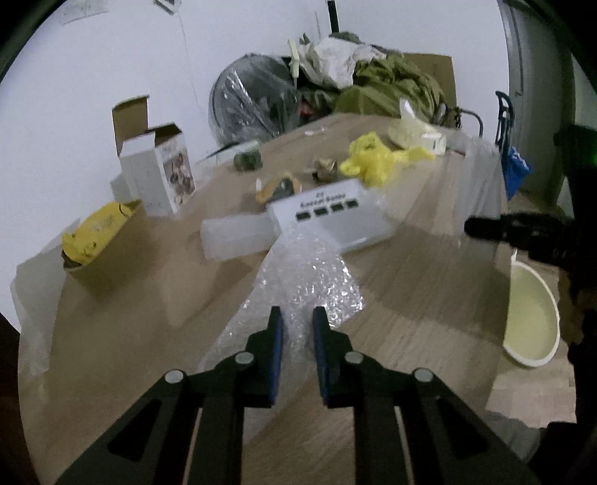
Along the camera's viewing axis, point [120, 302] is 21.9 cm out.
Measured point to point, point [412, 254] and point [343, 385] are 18.4 cm apart.
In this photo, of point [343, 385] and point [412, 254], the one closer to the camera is point [343, 385].
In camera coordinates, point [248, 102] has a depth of 66.5 cm.
